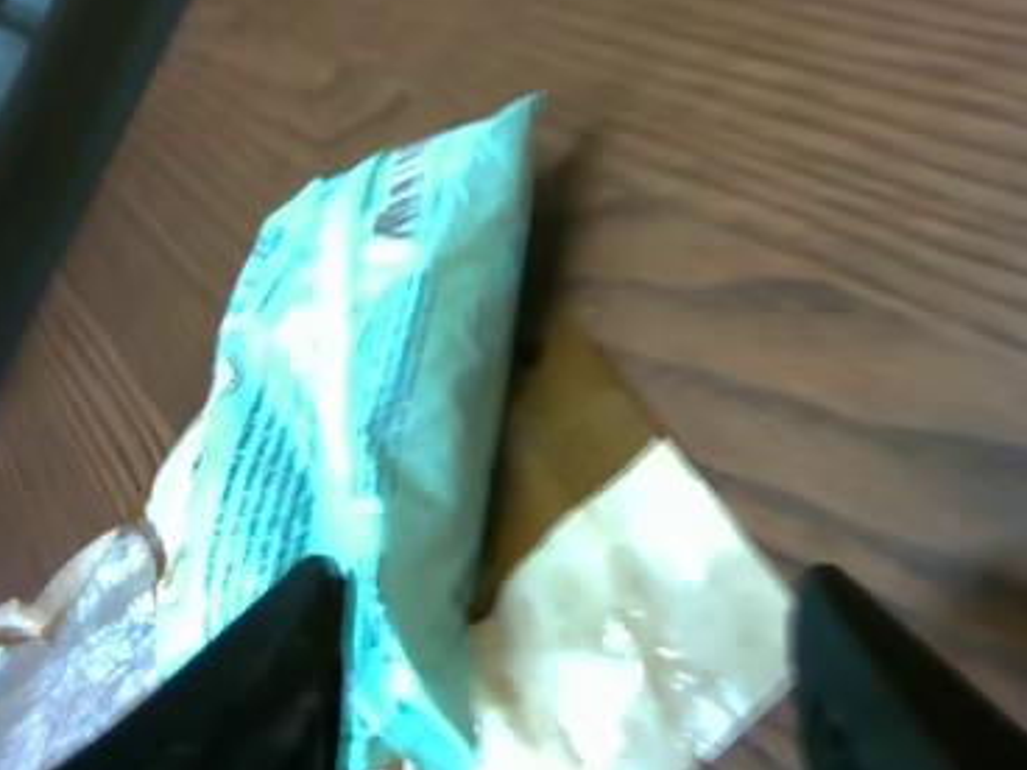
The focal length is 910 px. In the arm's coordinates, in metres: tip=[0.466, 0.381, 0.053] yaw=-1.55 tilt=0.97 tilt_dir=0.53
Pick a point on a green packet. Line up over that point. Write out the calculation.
Green packet: at (353, 417)
Where the gripper would land: (814, 616)
Offset right in the image: about -0.060 m
Offset up in the image: about 0.030 m
Image right, in the arm's axes = (cos(yaw), sin(yaw)) = (cos(-1.55), sin(-1.55)) = (0.021, -1.000)
Image up, in the arm's axes = (-sin(yaw), cos(yaw)) = (1.000, 0.021)
Move = offset right * image right + offset up * image up = -0.060 * (0.021, -1.000) + 0.030 * (1.000, 0.021) = (0.029, 0.061) m
New position = tip + move = (0.466, 0.381) + (0.029, 0.061) = (0.495, 0.442) m
Distance to move = sqrt(0.029^2 + 0.061^2) = 0.068 m
Lined up to begin with (within 0.02 m)? 0.068 >= 0.02, so no
